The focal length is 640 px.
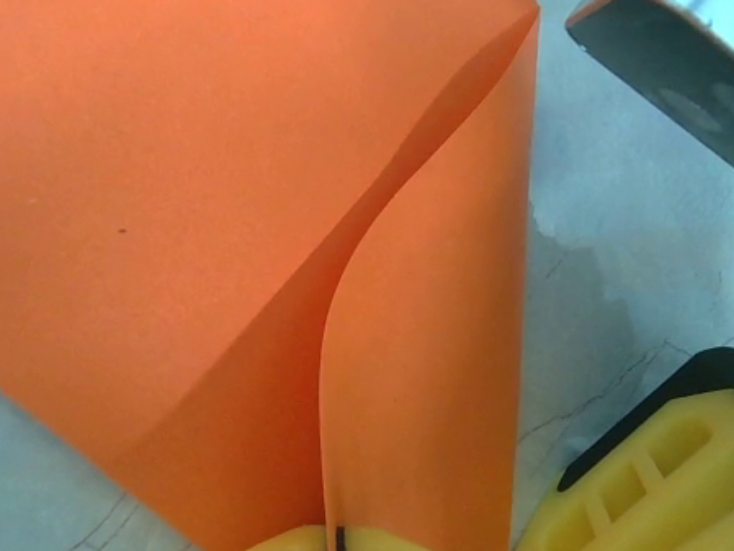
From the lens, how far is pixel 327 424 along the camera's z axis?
0.091 m

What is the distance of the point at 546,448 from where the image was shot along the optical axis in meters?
0.118

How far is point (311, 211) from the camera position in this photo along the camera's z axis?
3.52 inches

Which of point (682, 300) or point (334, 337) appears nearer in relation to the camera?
point (334, 337)

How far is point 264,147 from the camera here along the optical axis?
8.6 centimetres

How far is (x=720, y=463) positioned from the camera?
9.1cm

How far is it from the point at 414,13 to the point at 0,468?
0.274ft

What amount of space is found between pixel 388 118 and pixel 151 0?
36mm

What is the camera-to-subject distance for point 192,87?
8.0 cm

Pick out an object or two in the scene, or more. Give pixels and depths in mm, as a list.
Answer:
- paper (146, 172): 77 mm

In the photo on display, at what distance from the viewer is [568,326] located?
12.1 centimetres

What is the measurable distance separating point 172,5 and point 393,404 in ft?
0.203

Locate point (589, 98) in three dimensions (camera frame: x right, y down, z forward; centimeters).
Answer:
(4.1, -3.2, 12.3)

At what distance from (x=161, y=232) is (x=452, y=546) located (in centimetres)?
6.8

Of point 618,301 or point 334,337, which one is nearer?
point 334,337

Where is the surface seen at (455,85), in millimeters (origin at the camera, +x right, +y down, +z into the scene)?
(14, -29, 103)

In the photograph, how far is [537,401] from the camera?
0.117 metres

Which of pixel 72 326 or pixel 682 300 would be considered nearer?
pixel 72 326
